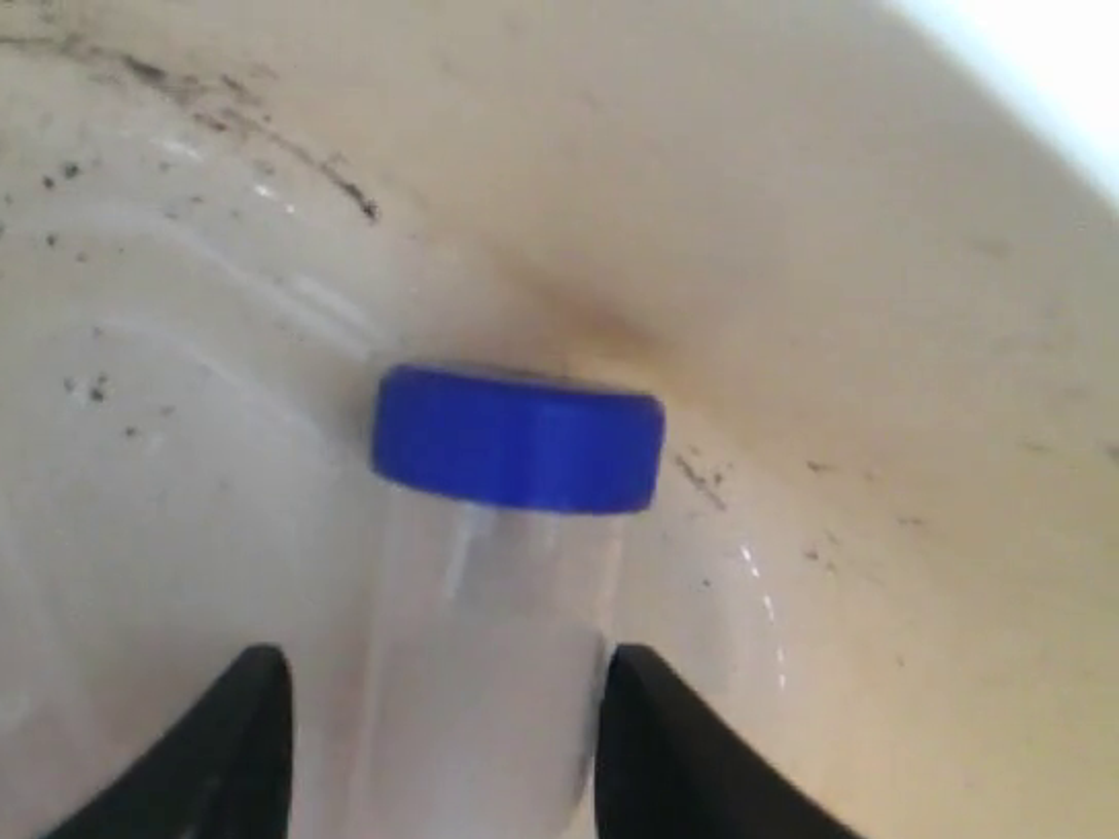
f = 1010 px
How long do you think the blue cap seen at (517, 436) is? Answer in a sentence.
That's around 3.3 centimetres.
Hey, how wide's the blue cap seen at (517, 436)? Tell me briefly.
Best guess: 1.4 centimetres.
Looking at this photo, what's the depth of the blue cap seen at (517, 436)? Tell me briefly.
10.7 centimetres.
